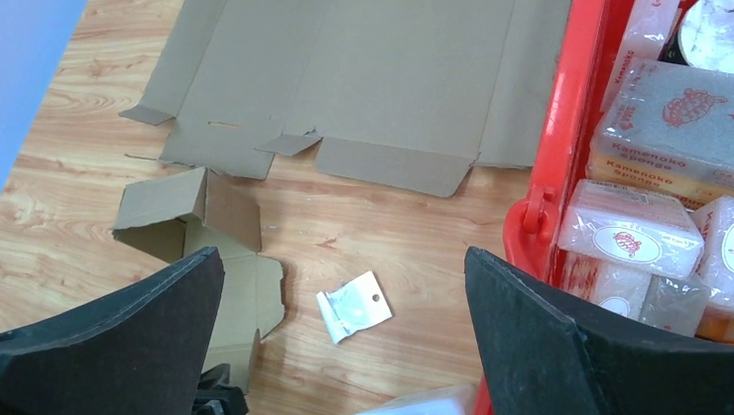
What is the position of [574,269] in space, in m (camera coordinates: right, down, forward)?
(0.129, 0.039, 0.271)

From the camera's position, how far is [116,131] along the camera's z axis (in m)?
0.623

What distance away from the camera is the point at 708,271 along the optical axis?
263mm

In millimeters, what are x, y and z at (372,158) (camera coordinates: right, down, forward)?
(5, -54, 475)

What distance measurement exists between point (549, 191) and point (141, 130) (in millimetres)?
601

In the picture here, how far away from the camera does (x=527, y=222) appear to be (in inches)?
7.07

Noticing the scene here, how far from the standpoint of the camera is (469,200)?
441 mm

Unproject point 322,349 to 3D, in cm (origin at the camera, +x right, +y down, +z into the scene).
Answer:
(-4.6, 14.5, 43.4)

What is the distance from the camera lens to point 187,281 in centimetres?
11.4

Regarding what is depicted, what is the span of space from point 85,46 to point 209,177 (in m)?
0.513

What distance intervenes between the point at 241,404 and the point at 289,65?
41.9 cm

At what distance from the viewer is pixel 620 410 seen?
6.6 centimetres

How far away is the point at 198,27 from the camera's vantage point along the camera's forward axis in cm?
62.9

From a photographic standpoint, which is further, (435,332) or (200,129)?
(200,129)

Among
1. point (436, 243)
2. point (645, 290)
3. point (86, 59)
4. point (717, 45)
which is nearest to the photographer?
point (645, 290)

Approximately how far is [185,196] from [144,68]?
0.368m

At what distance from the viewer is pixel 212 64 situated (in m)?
0.605

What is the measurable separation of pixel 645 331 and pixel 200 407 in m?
0.304

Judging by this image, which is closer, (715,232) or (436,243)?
(715,232)

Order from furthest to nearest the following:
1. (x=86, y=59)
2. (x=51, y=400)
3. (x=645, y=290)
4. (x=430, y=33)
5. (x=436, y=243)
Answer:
(x=86, y=59), (x=430, y=33), (x=436, y=243), (x=645, y=290), (x=51, y=400)

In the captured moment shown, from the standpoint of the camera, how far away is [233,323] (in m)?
0.469

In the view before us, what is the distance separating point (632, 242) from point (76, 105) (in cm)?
78.1

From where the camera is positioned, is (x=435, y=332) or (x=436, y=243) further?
(x=436, y=243)
